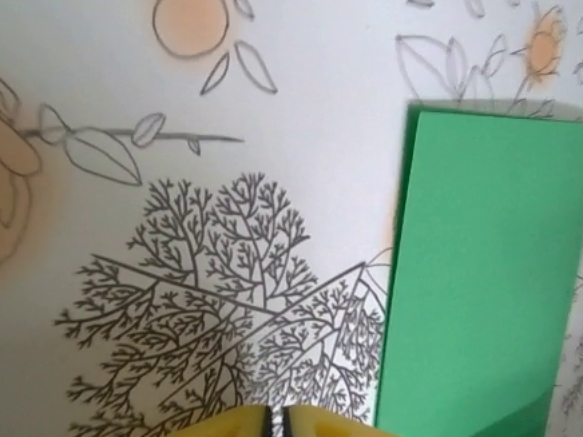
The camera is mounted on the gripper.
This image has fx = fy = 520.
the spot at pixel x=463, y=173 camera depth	13cm
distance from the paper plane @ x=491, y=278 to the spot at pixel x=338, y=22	9cm
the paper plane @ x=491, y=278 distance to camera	14cm
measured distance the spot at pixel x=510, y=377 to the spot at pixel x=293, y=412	11cm
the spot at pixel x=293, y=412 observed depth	8cm
